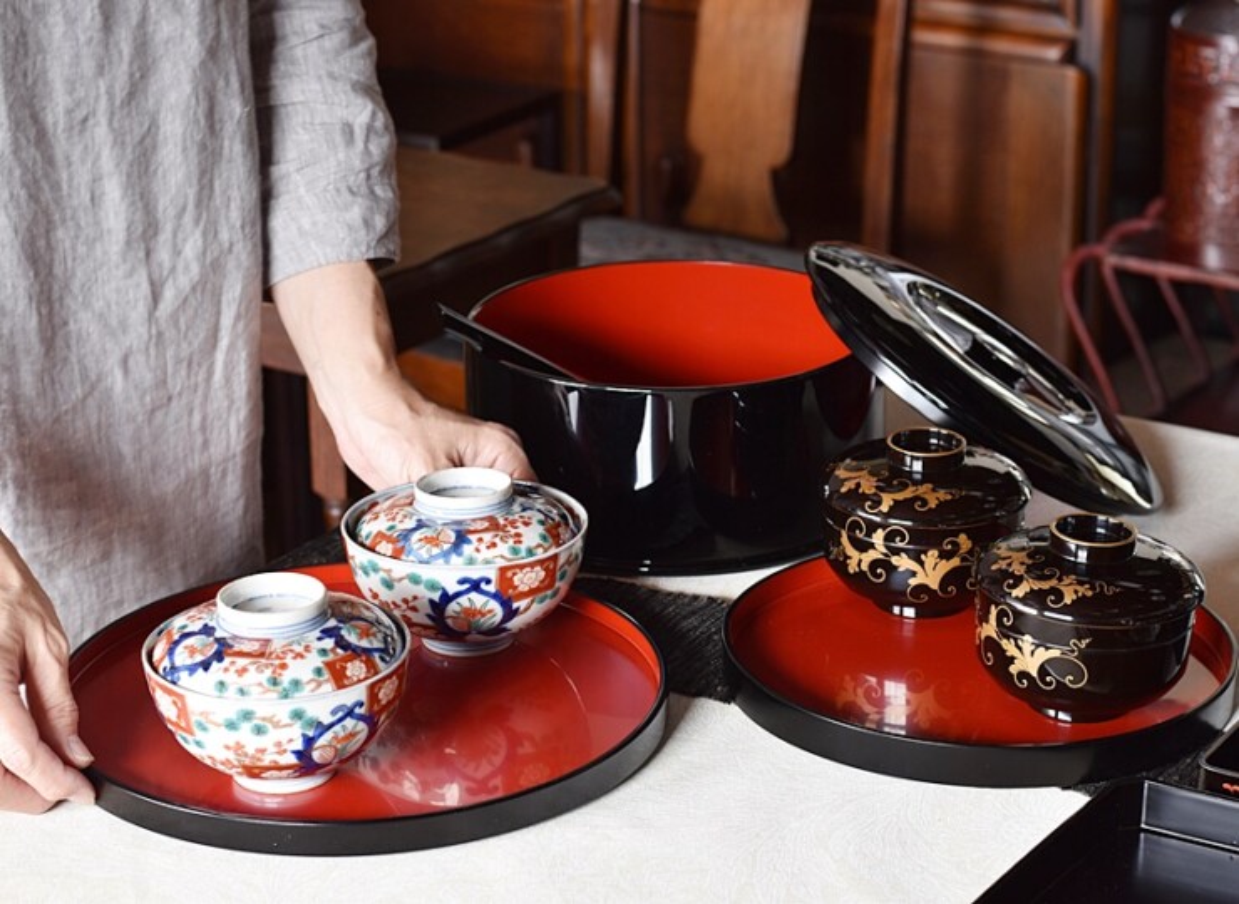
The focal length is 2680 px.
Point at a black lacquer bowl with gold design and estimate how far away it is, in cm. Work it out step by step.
Pixel: (1085, 616)
Endpoints: (976, 615), (1194, 618)
Apparent span = √((1194 - 976)² + (618 - 615)²) = 218 px
True span ≈ 10.6 cm
Distance from the camera = focal length × true span / apparent span = 2680 × 10.6 / 218 = 130.3 cm
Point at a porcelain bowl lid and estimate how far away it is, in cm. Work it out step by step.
Pixel: (277, 640)
Endpoints: (146, 647), (404, 633)
Apparent span = √((404 - 146)² + (647 - 633)²) = 258 px
True span ≈ 11.9 cm
Distance from the camera = focal length × true span / apparent span = 2680 × 11.9 / 258 = 123.6 cm
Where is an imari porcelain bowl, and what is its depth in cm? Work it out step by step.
Pixel: (277, 680)
Endpoints: (149, 687), (404, 670)
Apparent span = √((404 - 149)² + (687 - 670)²) = 256 px
True span ≈ 11.7 cm
Distance from the camera = focal length × true span / apparent span = 2680 × 11.7 / 256 = 122.5 cm
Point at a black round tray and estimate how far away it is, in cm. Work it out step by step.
Pixel: (367, 806)
Endpoints: (91, 770), (663, 715)
Apparent span = √((663 - 91)² + (770 - 715)²) = 575 px
True span ≈ 28.3 cm
Distance from the camera = focal length × true span / apparent span = 2680 × 28.3 / 575 = 131.9 cm
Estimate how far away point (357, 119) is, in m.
1.68
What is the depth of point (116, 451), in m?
1.64
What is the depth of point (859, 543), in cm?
143.0
